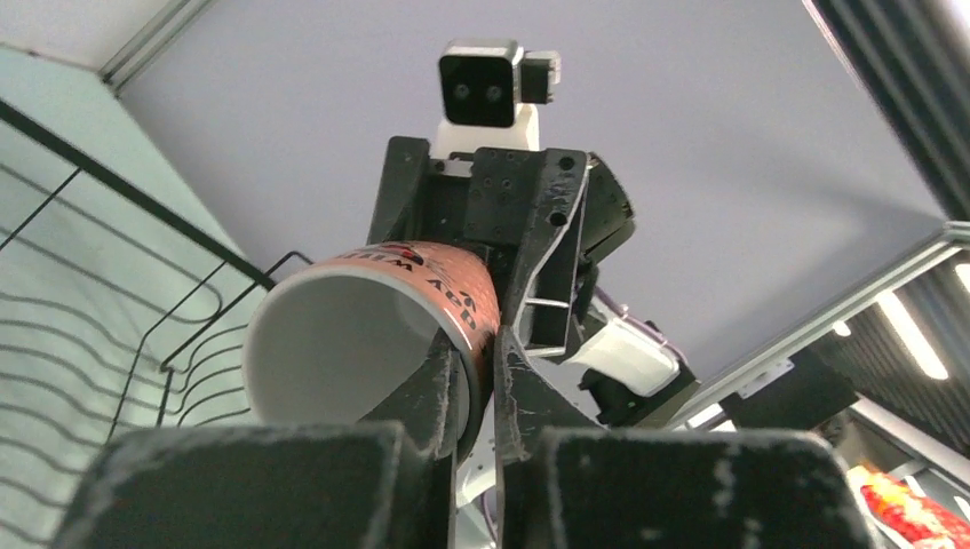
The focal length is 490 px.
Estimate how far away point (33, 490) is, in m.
0.350
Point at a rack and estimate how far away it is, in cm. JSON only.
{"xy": [133, 294], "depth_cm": 53.8}
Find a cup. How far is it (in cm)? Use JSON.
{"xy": [344, 323], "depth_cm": 16.4}
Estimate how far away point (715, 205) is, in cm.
79.7
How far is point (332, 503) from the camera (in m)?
0.031
